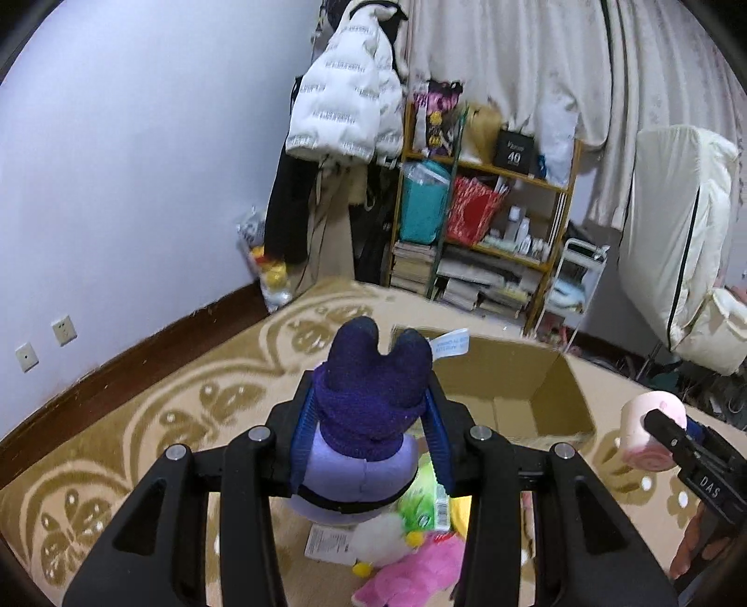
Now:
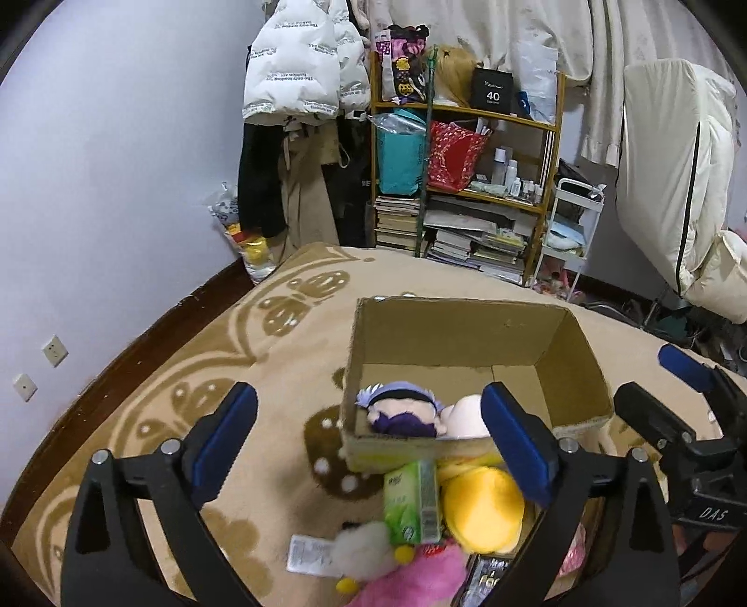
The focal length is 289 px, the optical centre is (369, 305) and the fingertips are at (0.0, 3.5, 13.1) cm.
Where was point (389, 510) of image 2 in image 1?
[405, 501]
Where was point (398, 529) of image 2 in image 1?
[414, 518]
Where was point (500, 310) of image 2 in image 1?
[504, 348]
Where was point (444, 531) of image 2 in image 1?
[451, 522]
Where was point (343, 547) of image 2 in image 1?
[361, 535]
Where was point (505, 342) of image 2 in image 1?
[506, 376]
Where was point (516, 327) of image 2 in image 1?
[516, 364]
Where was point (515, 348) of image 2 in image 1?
[514, 383]
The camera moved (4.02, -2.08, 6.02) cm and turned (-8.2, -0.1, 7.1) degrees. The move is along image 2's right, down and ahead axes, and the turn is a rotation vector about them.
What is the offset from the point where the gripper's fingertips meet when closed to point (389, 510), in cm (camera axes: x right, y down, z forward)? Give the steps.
In image 1: (405, 501)
Lens distortion: large, but it mostly cancels out here
Without the rotation = (405, 501) rotated by (8.2, 0.1, -7.1) degrees = (422, 440)
Shift in y = 440 - 510 = -70 px
Pixels from centre = 440 - 305 = 135 px
Depth = (focal length * move down - pixels from centre * move ahead) / shift = (289 * (-2.08) - 135 * 6.02) / (-70) = (-601.12 - 812.7) / (-70) = -1413.82 / (-70) = 20.2 cm
Right of the camera ≈ 1.7 cm
Down from the camera ≈ 17.6 cm
Offset = (right, down, depth) - fingertips = (1.7, 17.6, 20.2) - (0.0, 3.5, 13.1) = (1.7, 14.1, 7.1) cm
Is that point where the fingertips would close? no
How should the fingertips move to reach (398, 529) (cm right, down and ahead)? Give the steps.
In image 1: (414, 518)
Lens distortion: too large to triangulate
Depth by eye ≈ 18.0 cm
Right of the camera ≈ 2.3 cm
Down from the camera ≈ 18.1 cm
Offset = (right, down, depth) - fingertips = (2.3, 18.1, 18.0) - (0.0, 3.5, 13.1) = (2.3, 14.6, 4.9) cm
Is that point where the fingertips would close? no
